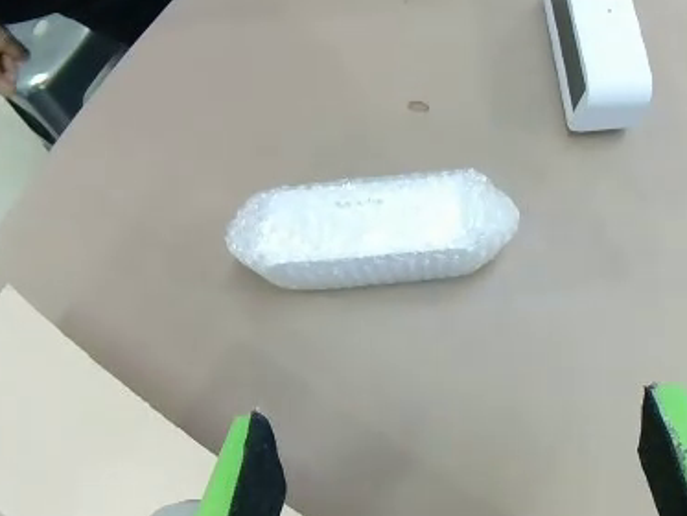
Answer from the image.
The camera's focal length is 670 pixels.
bubble-wrapped clock position in the image ... (374, 231)
pixel of the unwrapped clock ... (599, 35)
